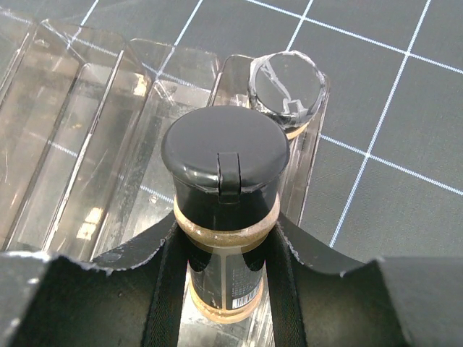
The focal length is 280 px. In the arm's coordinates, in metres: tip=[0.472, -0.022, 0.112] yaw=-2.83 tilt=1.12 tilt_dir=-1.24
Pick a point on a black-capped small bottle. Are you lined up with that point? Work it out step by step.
Black-capped small bottle: pixel (226, 153)
Spot straight below the gripper: (227, 207)
Error right in the image ≈ 0.003 m
Error up in the image ≈ 0.007 m
Image right, in the arm's axes = (cos(yaw), sin(yaw)) = (cos(-2.83), sin(-2.83)) = (-0.952, -0.307)
Image up, in the arm's axes = (-sin(yaw), cos(yaw)) = (0.307, -0.952)
Move = error right · image right + error up · image up = 0.003 · (-0.952, -0.307) + 0.007 · (0.307, -0.952) = (-0.001, -0.008) m
Goal = tip + move = (0.472, -0.022) + (-0.001, -0.008) = (0.471, -0.030) m
Length of the move = √((-0.001)² + (-0.008)²) = 0.008 m
Lined up (within 0.02 m)? 0.008 < 0.02, so yes
